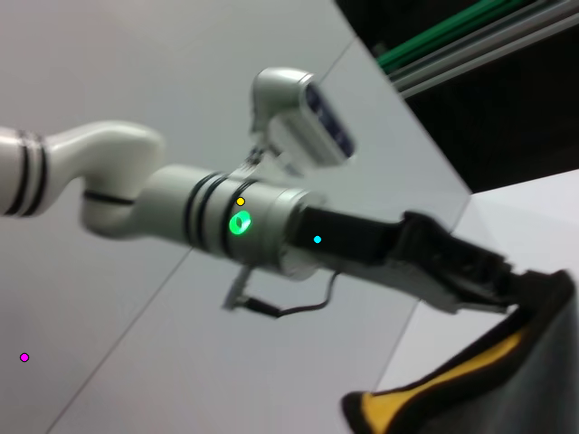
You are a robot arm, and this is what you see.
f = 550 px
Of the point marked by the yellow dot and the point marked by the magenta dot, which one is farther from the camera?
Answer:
The point marked by the magenta dot.
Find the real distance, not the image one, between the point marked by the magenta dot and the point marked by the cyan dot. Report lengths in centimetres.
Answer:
Approx. 44.1 cm.
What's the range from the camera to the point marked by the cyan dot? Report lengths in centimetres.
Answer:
Approx. 33.8 cm.
